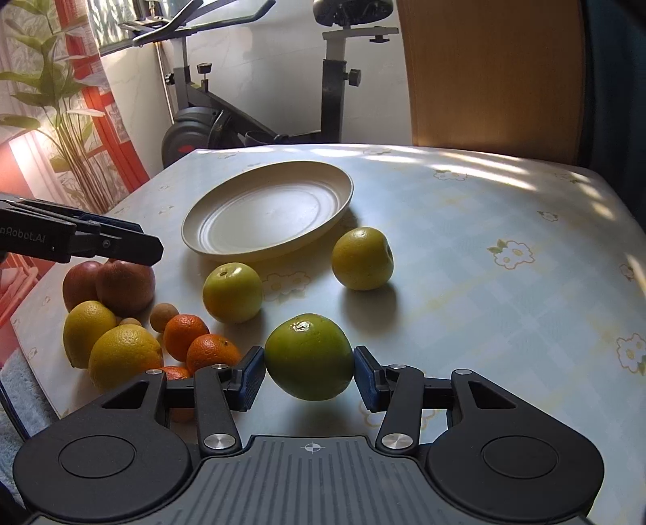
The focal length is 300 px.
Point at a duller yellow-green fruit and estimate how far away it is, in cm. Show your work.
Position in the image: (362, 258)
Endpoints: (354, 229), (369, 290)
Apparent size = √((369 − 354)² + (290 − 229)²) = 63 px
Actual size ≈ 4.6 cm
Distance = focal length × actual size / apparent size = 300 × 4.6 / 63 = 21.9 cm
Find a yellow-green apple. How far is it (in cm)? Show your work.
Position in the image: (232, 292)
Endpoints: (202, 293), (262, 293)
Apparent size = 262 − 202 = 60 px
Actual size ≈ 4.6 cm
Distance = focal length × actual size / apparent size = 300 × 4.6 / 60 = 23.0 cm
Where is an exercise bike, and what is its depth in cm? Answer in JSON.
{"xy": [250, 121], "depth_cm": 90.7}
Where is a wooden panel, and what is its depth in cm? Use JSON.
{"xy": [492, 72], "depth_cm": 32.2}
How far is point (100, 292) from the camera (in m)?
0.238
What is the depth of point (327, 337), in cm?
12.8
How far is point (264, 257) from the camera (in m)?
0.263
